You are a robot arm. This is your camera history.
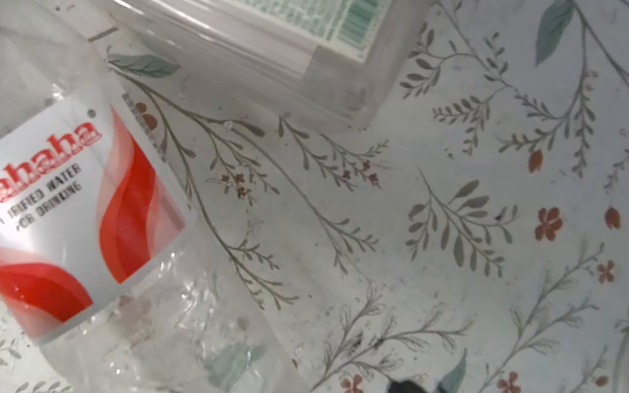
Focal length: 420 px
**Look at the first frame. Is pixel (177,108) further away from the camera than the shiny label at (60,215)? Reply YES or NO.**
YES

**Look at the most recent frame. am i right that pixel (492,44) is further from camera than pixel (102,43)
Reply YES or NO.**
YES

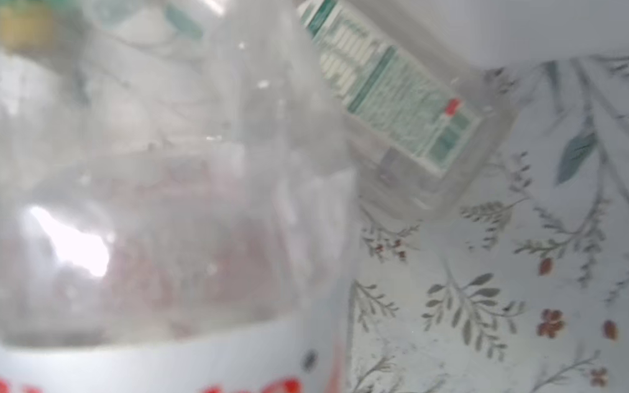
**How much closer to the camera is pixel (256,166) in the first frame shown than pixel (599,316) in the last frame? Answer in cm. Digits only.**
12.2

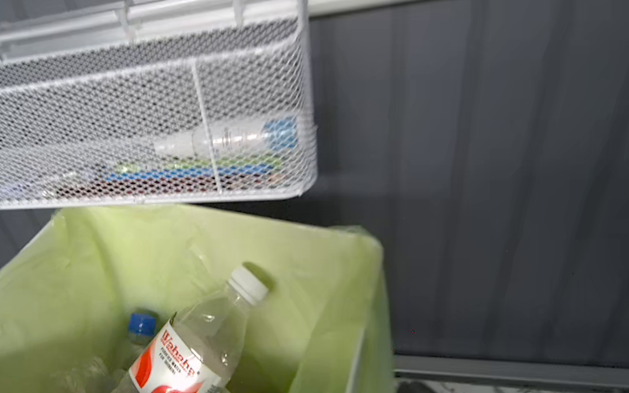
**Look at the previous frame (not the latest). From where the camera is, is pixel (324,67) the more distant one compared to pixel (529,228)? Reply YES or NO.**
NO

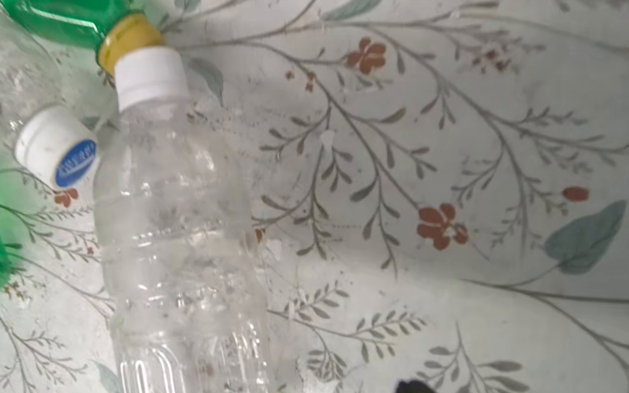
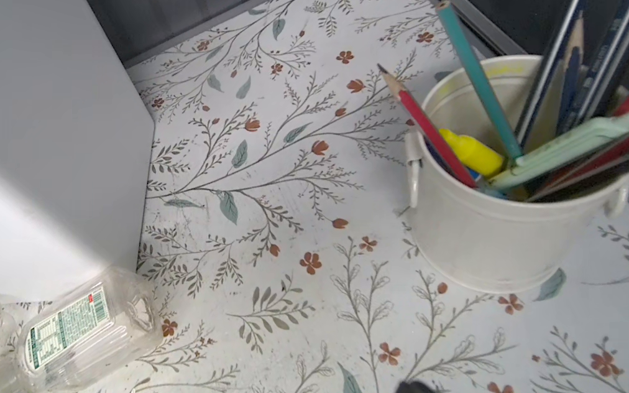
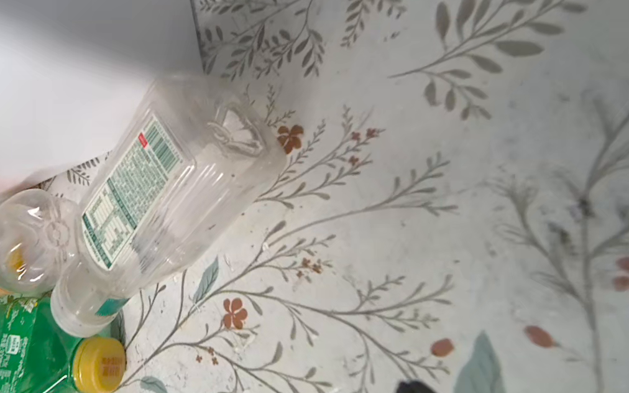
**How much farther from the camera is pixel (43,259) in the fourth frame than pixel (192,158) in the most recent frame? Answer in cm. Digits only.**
4.1

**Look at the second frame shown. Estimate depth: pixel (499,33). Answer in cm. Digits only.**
16.6

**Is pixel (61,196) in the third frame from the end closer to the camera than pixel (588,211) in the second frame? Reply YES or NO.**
YES

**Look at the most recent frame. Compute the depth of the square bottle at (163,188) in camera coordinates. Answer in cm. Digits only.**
15.9

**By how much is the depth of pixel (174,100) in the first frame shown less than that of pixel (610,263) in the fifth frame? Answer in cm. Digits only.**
17.7

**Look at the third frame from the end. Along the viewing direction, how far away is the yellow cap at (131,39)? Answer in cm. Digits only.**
16.7

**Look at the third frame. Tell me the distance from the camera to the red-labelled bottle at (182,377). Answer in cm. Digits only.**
31.1

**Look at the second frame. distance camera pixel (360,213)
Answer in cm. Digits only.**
23.5

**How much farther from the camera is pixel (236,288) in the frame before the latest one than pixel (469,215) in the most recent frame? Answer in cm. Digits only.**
16.3

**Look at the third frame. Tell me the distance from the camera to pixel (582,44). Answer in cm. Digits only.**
38.8

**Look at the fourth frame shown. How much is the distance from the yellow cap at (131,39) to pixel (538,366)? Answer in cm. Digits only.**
20.7

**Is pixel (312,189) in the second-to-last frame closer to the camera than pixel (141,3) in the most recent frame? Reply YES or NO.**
NO

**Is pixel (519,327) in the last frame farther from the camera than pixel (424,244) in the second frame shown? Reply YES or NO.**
NO

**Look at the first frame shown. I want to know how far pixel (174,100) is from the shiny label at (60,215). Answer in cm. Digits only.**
8.0

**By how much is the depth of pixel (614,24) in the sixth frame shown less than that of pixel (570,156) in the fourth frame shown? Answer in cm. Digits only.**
3.2

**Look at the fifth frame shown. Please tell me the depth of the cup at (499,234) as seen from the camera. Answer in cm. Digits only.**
26.1

